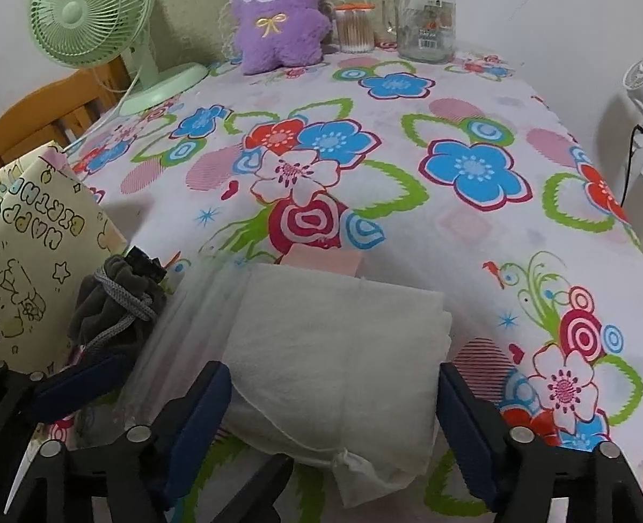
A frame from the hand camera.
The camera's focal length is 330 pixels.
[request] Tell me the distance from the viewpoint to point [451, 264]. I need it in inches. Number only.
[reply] 6.4
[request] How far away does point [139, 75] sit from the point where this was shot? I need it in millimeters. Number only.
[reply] 435
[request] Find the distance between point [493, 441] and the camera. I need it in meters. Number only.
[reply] 0.065
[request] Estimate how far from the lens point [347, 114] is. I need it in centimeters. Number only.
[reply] 28.3
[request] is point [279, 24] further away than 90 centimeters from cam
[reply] no
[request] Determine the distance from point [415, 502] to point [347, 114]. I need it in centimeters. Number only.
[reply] 29.3
